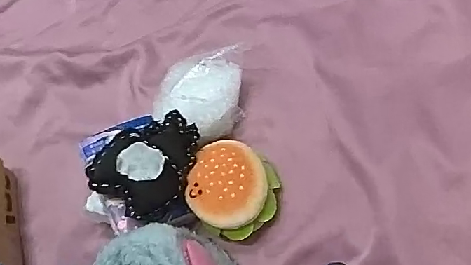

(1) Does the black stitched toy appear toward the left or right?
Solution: left
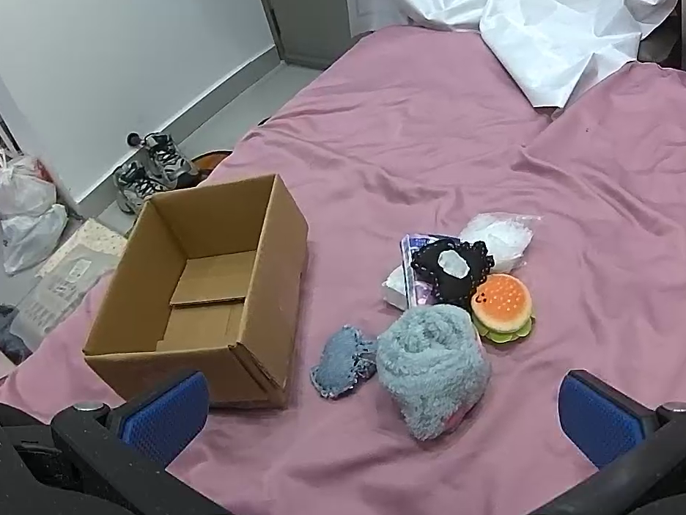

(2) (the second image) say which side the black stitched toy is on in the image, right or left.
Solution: right
